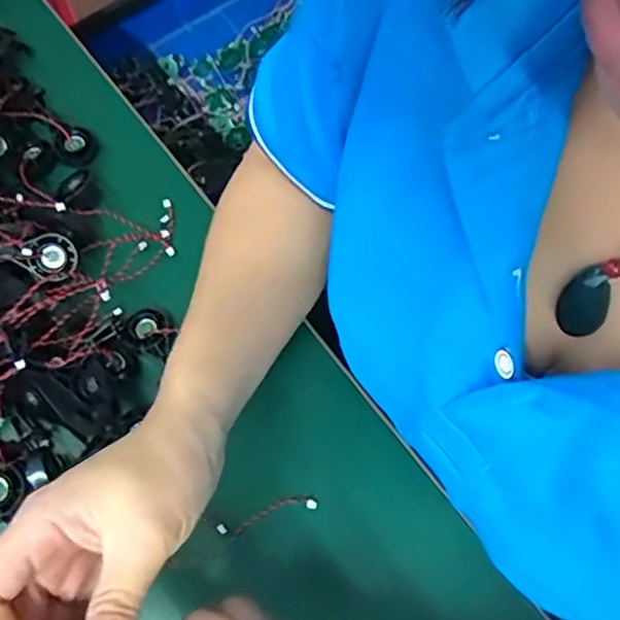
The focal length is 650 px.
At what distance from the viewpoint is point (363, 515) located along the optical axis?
15.01 inches

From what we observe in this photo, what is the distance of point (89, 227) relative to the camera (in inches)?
16.93

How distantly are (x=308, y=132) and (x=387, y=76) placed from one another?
91mm

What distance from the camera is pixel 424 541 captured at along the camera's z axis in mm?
374

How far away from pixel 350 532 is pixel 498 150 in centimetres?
25.8

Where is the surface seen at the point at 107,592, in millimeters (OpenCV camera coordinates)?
(-78, 110, 253)

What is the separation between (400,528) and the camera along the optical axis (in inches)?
14.89

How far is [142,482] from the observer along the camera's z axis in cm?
27.0

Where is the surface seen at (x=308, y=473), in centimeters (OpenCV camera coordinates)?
(-0.1, 9.7, 38.6)

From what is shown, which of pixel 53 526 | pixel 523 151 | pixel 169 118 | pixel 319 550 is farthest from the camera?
pixel 169 118

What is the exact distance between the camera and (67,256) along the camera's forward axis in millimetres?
422

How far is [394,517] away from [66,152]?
33.6 cm

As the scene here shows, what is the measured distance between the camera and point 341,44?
28.2 cm

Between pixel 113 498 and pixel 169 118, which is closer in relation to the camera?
pixel 113 498

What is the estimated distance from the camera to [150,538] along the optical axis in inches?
10.28

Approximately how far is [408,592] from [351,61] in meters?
0.28

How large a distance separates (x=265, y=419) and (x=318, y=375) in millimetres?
42

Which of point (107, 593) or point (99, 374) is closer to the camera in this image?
point (107, 593)

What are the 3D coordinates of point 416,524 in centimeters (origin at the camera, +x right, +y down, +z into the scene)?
(6.2, 12.5, 37.9)

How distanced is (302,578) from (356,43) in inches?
10.88

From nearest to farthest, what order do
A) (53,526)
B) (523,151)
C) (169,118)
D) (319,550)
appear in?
(523,151)
(53,526)
(319,550)
(169,118)

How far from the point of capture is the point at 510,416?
0.23 metres

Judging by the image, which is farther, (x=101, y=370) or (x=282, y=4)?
(x=282, y=4)
